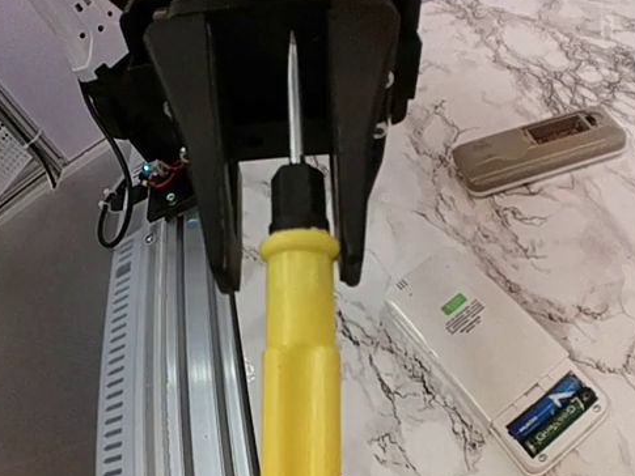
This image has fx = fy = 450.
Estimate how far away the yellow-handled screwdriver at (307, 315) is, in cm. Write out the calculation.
True size ~ 1.4 cm
Edges: (267, 315), (334, 315)
Size in pixels = 334 - 267 = 67 px
Distance = focal length * true size / size in pixels = 450 * 1.4 / 67 = 9.4 cm
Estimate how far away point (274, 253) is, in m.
0.098
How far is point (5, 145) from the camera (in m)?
0.734
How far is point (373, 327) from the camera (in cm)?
27.2
